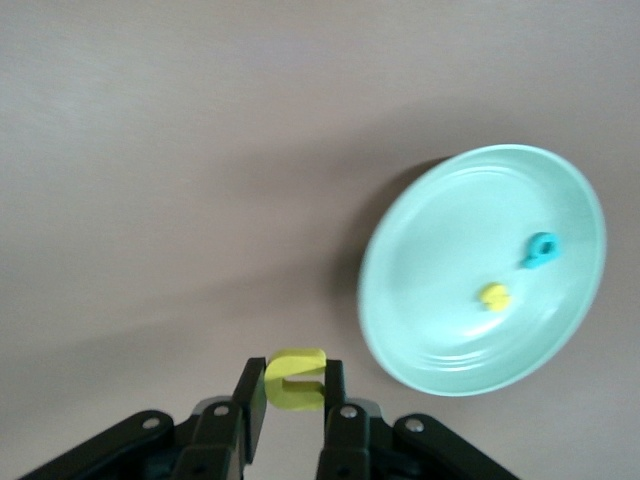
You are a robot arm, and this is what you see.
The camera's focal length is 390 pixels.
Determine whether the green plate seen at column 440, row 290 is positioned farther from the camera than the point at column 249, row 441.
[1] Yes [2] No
1
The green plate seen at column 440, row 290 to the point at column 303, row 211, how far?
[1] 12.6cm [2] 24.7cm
1
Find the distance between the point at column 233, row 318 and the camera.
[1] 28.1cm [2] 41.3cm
1
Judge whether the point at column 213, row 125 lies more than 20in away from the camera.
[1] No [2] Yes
1
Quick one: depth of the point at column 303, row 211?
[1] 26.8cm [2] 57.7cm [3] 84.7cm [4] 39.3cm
1
